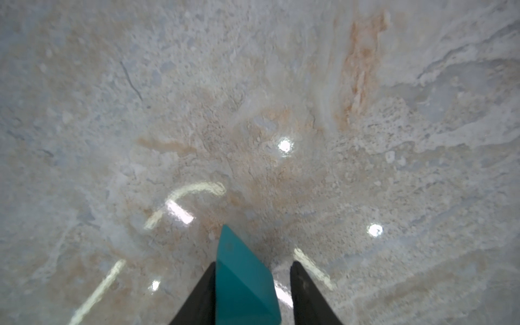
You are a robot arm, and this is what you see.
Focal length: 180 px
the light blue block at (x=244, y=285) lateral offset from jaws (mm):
left by 5
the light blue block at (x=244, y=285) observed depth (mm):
72
